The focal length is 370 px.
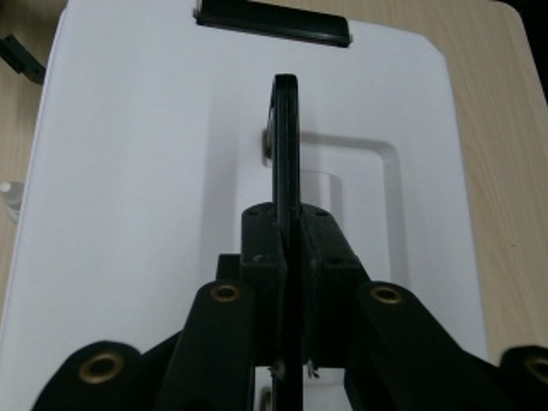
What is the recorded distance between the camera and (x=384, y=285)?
0.074 m

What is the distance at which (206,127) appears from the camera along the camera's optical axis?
5.26 inches

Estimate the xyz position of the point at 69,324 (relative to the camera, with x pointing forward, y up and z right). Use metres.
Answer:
(0.091, -0.030, -0.052)

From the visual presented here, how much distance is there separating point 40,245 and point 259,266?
2.51 inches

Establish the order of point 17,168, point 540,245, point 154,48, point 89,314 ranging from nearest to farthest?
1. point 89,314
2. point 154,48
3. point 17,168
4. point 540,245

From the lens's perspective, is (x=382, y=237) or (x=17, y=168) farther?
(x=17, y=168)

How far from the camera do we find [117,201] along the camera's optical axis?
0.412 ft

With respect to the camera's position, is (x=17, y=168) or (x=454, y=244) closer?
(x=454, y=244)

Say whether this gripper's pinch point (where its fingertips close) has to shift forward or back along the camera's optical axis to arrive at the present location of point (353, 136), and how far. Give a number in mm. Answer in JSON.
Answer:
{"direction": "forward", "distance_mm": 37}

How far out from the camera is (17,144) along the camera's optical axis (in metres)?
0.304

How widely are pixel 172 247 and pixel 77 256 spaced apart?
26 mm

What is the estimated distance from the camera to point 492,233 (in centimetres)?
38.0

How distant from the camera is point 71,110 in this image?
11.8 centimetres

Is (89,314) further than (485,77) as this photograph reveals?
No

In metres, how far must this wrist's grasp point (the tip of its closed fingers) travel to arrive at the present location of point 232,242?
0.016

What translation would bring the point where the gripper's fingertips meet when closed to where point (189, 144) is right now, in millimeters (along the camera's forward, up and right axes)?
(16, 28, -30)

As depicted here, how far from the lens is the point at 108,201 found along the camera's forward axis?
5.03 inches

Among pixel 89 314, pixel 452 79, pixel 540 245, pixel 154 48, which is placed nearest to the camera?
pixel 89 314

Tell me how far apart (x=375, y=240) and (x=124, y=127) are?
0.104m

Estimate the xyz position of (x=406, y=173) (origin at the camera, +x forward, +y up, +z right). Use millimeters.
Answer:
(150, 12, 52)

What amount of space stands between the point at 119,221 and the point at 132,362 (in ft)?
0.256

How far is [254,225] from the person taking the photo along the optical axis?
9.0 centimetres

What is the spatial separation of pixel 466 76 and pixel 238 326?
47.0 centimetres

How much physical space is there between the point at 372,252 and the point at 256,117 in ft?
0.218

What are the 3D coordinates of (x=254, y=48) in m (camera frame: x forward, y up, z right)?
(0.154, 0.065, -0.008)

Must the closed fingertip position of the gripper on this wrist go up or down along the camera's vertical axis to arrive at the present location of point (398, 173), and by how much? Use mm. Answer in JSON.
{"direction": "up", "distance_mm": 19}

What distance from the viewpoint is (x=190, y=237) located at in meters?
0.114
